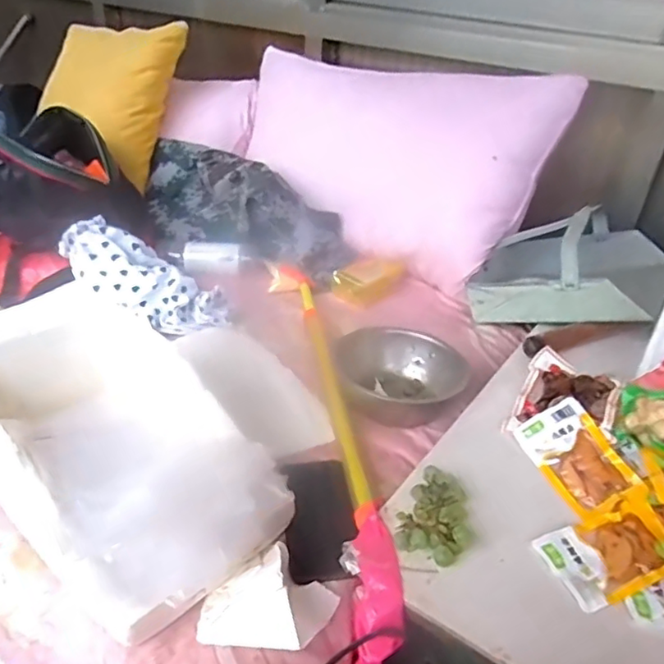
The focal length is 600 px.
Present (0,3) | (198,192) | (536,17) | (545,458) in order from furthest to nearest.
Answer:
(0,3), (198,192), (536,17), (545,458)

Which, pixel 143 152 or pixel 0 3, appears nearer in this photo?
pixel 143 152

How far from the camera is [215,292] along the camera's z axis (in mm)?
990

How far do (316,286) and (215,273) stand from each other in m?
0.190

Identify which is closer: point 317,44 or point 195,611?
point 195,611

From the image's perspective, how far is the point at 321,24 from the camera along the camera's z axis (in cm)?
127.8

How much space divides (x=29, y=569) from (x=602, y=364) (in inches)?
30.43

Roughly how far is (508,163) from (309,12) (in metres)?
0.566

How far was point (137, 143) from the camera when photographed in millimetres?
1194

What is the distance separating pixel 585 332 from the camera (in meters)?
0.894

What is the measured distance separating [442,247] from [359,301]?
0.178 meters

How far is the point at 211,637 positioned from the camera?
52.1 cm

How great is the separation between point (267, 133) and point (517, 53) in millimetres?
515

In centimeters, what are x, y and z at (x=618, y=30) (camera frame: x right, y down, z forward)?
(47.4, -49.8, 102.6)

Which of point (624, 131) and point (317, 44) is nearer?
point (624, 131)

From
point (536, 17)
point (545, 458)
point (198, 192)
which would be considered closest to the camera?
point (545, 458)

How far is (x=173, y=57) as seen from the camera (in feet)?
4.001

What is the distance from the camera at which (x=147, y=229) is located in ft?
3.708

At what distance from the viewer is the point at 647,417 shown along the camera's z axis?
26.74 inches

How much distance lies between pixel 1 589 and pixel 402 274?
2.536 feet

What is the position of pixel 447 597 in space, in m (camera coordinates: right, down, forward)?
(0.104, 0.239, 0.534)

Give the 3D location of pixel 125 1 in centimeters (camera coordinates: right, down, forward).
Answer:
(-56.4, -89.9, 165.8)

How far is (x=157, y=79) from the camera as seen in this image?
120.3cm
